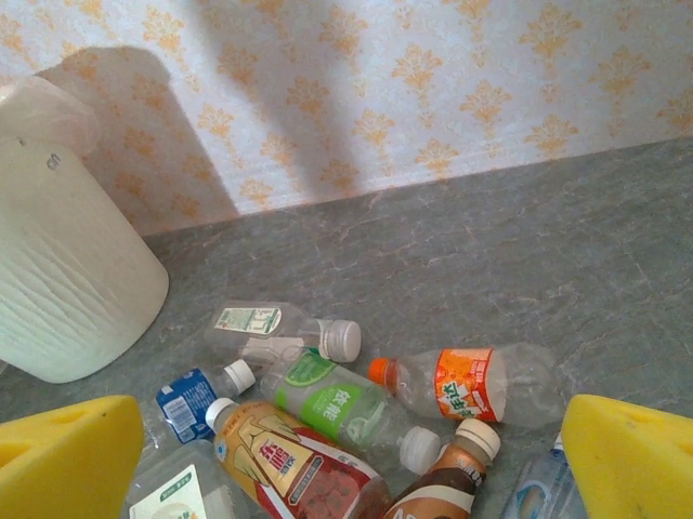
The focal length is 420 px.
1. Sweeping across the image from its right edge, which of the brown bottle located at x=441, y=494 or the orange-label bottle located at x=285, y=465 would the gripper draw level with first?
the brown bottle
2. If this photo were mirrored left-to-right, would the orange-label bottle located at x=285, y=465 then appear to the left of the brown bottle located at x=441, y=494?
no
